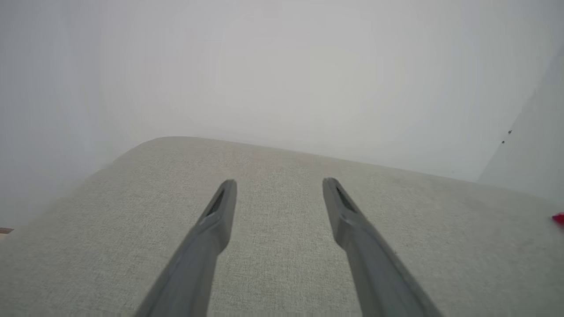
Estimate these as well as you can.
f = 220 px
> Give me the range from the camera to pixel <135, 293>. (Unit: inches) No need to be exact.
Estimated at 8 in.
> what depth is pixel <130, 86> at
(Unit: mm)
Its depth is about 624 mm.
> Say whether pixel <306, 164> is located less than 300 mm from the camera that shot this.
nope
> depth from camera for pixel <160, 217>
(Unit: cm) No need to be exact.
The camera is 28 cm from pixel <160, 217>.
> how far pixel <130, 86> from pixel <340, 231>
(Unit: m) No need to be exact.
roughly 0.74 m
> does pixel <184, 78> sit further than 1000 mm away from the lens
nope
